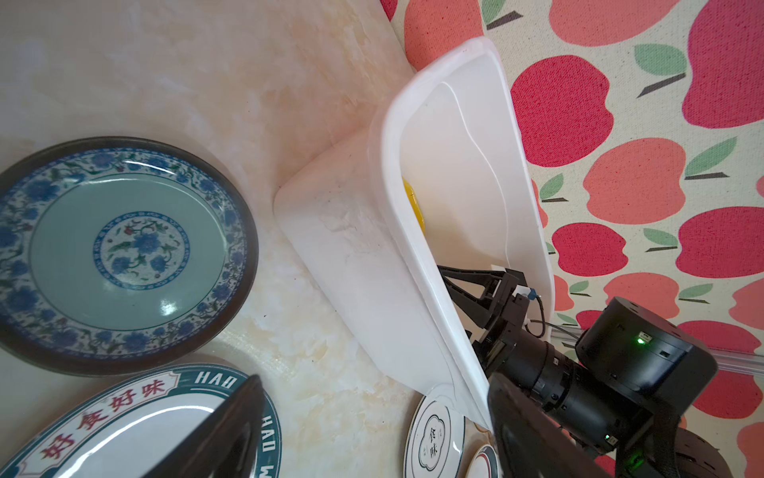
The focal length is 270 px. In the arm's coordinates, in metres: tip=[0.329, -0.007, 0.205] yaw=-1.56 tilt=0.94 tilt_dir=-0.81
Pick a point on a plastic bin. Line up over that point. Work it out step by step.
Plastic bin: pixel (441, 138)
Going straight down, the gripper lands at: (216, 320)
Offset right in the image ≈ 0.208 m
Offset up in the image ≈ 0.185 m
Image right, in the arm's axes = (cos(yaw), sin(yaw)) = (cos(-1.56), sin(-1.56)) = (0.011, -1.000)
Image up, in the arm's axes = (-sin(yaw), cos(yaw)) = (1.000, 0.011)
Move = offset right * image right + offset up * image up = 0.208 * (0.011, -1.000) + 0.185 * (1.000, 0.011) = (0.187, -0.206) m
Target = tip + move = (0.329, -0.007) + (0.187, -0.206) = (0.516, -0.213) m
Distance to move = sqrt(0.187^2 + (-0.206)^2) = 0.278 m
Lined up before moving (within 0.02 m)? 0.278 >= 0.02, so no
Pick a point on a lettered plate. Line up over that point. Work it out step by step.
Lettered plate: pixel (123, 430)
Going straight down, the gripper lands at: (216, 320)
Offset right in the image ≈ -0.051 m
Offset up in the image ≈ -0.063 m
Image right, in the arm's axes = (cos(yaw), sin(yaw)) = (cos(-1.56), sin(-1.56)) = (0.011, -1.000)
Image up, in the arm's axes = (-sin(yaw), cos(yaw)) = (1.000, 0.011)
Move = offset right * image right + offset up * image up = -0.051 * (0.011, -1.000) + (-0.063) * (1.000, 0.011) = (-0.064, 0.050) m
Target = tip + move = (0.329, -0.007) + (-0.064, 0.050) = (0.265, 0.043) m
Distance to move = sqrt((-0.064)^2 + 0.050^2) = 0.081 m
Lined up before moving (within 0.02 m)? 0.081 >= 0.02, so no
